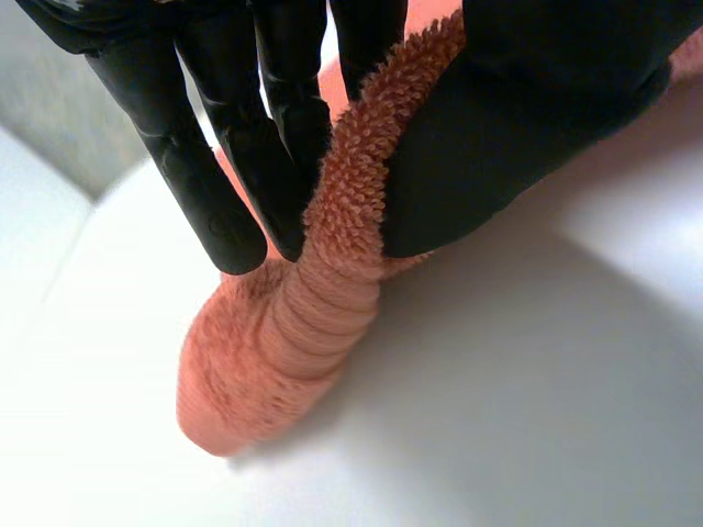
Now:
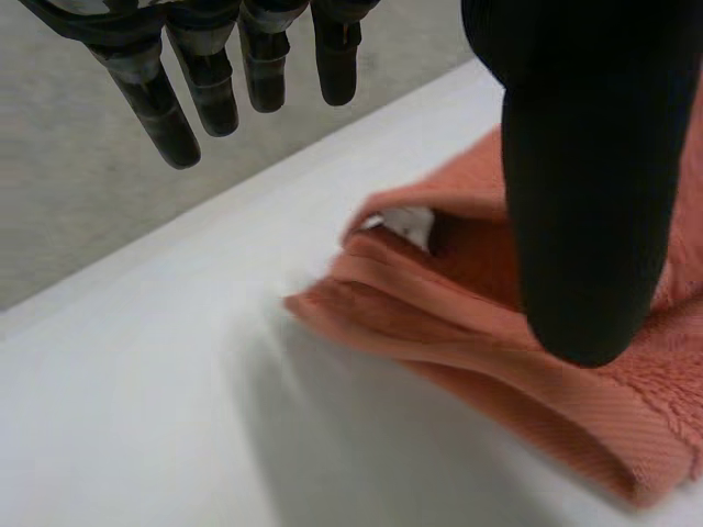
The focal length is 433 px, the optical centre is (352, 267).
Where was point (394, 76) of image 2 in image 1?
out of view
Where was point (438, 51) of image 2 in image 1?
out of view
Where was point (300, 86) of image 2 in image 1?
out of view
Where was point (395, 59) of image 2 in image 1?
out of view
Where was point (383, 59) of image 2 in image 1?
out of view
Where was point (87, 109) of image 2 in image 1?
out of view
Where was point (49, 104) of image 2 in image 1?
out of view
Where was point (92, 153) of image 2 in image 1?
out of view
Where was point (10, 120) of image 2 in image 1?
out of view
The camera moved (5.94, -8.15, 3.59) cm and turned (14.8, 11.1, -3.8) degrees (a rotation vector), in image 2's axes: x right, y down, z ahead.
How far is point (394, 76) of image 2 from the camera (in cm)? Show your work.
Match in image 1: out of view, so can't triangulate
Estimated depth ≈ 71.6 cm
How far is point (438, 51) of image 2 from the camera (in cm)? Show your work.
Match in image 1: out of view, so can't triangulate
Estimated depth ≈ 73.7 cm
